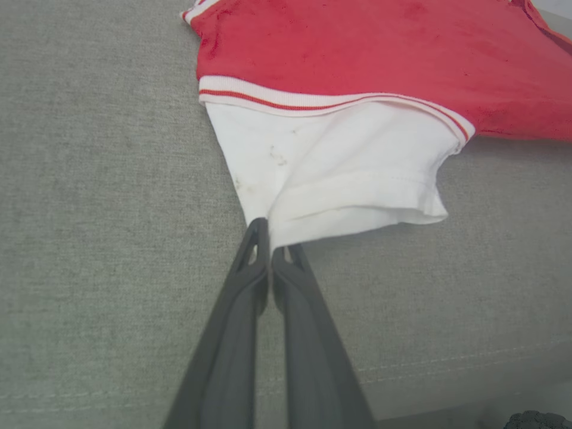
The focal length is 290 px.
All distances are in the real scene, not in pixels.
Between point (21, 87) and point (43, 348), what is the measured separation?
146 mm

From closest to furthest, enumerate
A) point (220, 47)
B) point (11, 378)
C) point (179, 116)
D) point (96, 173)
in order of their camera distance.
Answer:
point (11, 378) → point (96, 173) → point (179, 116) → point (220, 47)

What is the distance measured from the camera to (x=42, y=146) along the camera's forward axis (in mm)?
148

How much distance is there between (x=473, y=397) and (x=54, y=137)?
0.270 metres

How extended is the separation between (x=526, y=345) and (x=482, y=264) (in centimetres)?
5.1

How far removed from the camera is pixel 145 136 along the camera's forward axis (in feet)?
0.526

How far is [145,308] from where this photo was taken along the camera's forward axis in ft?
0.434

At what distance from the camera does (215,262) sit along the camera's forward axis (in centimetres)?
14.6

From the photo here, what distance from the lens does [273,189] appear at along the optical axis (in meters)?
0.152

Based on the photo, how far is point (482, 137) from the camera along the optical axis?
8.58 inches

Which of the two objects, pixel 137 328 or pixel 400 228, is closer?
pixel 137 328

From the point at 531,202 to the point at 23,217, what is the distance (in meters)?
0.311

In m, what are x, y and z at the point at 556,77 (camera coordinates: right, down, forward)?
(0.269, -0.136, 0.275)

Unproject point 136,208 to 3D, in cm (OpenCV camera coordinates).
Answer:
(-7.6, -0.3, 14.6)

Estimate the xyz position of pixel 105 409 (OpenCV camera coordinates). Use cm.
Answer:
(-7.3, 7.9, 11.6)

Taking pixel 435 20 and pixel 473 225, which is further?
pixel 435 20

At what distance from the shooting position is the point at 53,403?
113 mm

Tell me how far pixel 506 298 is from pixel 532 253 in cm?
4.2

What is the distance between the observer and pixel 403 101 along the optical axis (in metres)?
0.197

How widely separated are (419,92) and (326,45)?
8.1 cm

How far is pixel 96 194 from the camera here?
14.4 cm

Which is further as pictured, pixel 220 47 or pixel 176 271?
pixel 220 47

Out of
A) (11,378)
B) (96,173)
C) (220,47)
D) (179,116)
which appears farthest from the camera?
(220,47)
